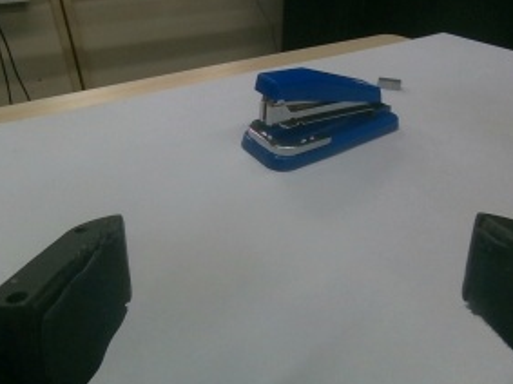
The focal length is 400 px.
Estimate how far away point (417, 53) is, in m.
0.52
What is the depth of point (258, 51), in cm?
176.2
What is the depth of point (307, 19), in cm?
136.0
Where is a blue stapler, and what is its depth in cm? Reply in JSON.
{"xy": [327, 113], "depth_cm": 30.2}
